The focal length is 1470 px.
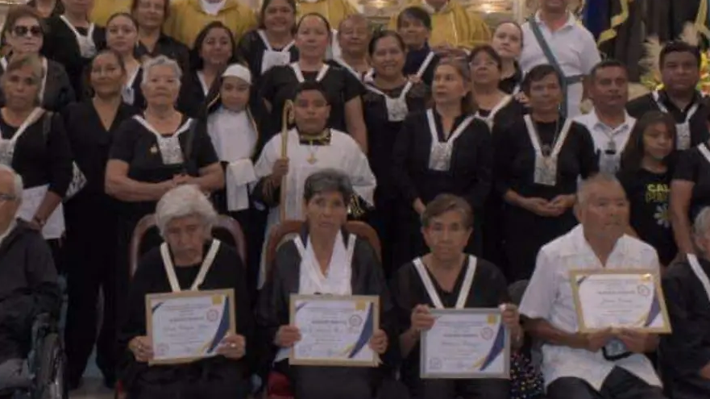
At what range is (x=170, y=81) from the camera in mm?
6947

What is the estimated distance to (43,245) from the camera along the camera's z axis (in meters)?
6.05

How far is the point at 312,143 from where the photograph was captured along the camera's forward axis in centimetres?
713

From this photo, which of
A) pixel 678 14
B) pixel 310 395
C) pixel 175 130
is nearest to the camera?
pixel 310 395

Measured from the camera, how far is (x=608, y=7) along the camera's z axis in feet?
44.8

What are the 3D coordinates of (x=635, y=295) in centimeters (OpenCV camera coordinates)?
(113, 39, 616)

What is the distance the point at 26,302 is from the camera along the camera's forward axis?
591 cm

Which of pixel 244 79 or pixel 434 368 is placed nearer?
pixel 434 368

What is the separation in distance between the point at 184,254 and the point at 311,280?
0.55 m

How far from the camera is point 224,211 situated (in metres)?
7.40

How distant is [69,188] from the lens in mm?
7016

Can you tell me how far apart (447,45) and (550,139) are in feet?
5.59

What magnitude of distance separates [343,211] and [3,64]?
7.35 feet

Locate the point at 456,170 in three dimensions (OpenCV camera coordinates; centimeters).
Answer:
(49, -14, 725)

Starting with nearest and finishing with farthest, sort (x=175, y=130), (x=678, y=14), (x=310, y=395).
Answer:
(x=310, y=395) → (x=175, y=130) → (x=678, y=14)

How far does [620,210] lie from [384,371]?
1.19 meters

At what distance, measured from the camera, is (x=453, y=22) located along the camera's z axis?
9.53 m

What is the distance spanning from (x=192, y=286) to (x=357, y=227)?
2.72 ft

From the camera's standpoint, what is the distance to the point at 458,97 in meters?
7.33

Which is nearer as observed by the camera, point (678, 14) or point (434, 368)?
point (434, 368)

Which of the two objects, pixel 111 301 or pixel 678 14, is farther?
pixel 678 14

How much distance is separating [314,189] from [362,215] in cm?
130

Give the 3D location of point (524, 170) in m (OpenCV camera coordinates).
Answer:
(0.82, -0.14, 7.31)
